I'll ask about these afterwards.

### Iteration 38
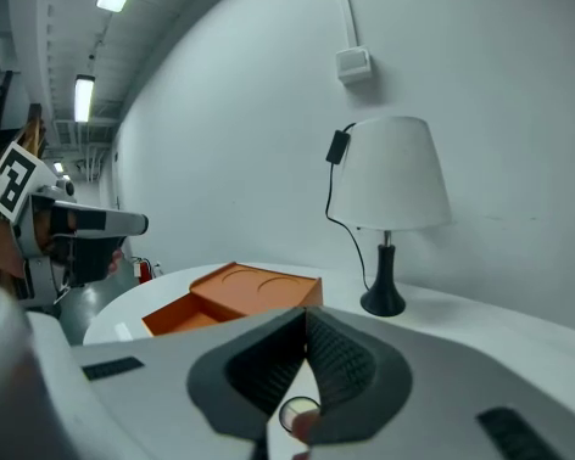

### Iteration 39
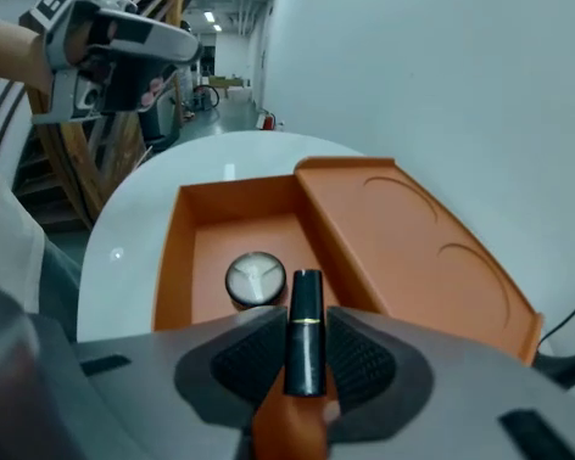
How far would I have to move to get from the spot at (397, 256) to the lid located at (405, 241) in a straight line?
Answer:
Approximately 19 millimetres.
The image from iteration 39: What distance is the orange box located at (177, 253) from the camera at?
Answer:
Its depth is about 137 millimetres.
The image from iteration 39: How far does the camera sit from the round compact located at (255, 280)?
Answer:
It's 145 millimetres away.
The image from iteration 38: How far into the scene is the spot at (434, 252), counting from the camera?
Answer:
Estimated at 369 millimetres.
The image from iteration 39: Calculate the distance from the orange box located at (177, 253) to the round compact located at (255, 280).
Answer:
My estimate is 65 millimetres.
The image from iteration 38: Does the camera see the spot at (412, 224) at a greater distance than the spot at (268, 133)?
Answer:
no
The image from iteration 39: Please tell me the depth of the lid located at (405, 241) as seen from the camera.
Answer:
125 millimetres or so.
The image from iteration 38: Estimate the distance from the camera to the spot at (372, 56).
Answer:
331 millimetres.
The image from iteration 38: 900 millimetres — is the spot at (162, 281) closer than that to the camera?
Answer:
yes
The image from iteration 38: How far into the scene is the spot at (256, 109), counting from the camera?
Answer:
576 millimetres or so.
